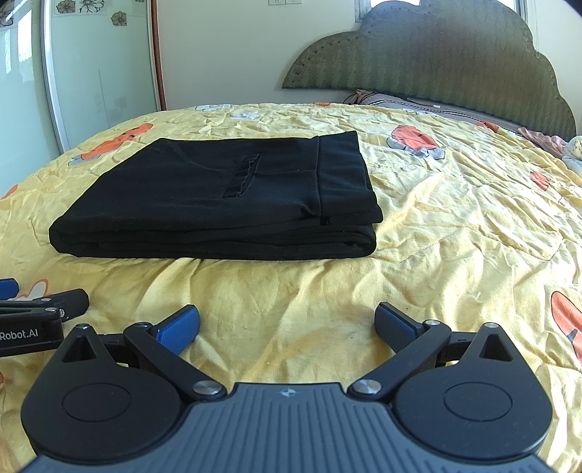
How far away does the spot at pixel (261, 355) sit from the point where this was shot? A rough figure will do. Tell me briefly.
The camera sees the spot at pixel (261, 355) at a depth of 12cm.
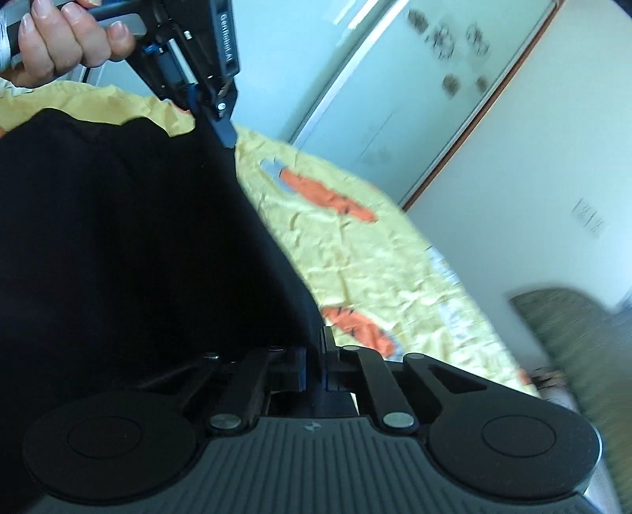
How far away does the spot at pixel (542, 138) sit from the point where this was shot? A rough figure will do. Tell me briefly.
The camera sees the spot at pixel (542, 138) at a depth of 99cm.
